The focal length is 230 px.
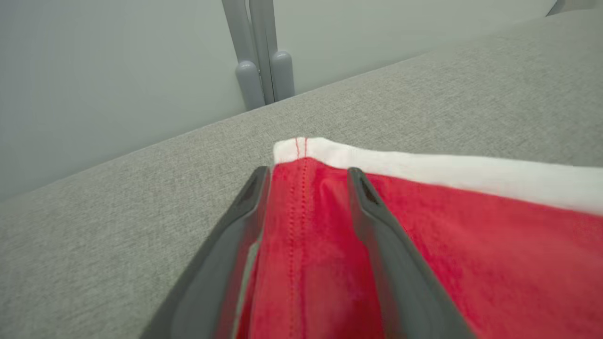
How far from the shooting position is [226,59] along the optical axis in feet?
1.244

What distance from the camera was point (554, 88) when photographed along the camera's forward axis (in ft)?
0.598

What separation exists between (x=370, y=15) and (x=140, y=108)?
44.0 cm

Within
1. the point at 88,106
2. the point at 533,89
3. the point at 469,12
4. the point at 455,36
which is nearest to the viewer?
the point at 533,89

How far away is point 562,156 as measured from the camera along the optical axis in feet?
0.454

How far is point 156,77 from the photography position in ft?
1.161

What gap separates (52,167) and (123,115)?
172 mm

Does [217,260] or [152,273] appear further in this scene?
[152,273]

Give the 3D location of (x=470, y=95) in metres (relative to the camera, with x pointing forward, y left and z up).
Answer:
(0.177, -0.132, 0.052)

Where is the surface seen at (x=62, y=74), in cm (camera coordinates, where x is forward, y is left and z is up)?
(29.7, 32.7, 11.9)

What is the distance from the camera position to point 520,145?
14.5cm

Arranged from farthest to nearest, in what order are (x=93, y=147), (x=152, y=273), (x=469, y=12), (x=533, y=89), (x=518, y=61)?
1. (x=469, y=12)
2. (x=93, y=147)
3. (x=518, y=61)
4. (x=533, y=89)
5. (x=152, y=273)

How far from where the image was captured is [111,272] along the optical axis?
0.319 feet

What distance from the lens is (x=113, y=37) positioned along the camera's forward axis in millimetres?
292

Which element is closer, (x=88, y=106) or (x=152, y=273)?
(x=152, y=273)

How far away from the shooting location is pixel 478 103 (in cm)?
17.1

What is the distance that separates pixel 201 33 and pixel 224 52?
0.044 metres

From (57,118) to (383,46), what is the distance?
599 mm

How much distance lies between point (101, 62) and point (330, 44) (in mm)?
365

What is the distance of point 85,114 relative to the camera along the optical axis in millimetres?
349

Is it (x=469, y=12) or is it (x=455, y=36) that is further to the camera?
(x=455, y=36)

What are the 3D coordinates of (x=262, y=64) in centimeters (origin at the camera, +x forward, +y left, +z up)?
(41.4, 7.1, 17.6)

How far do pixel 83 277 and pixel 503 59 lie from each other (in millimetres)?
340
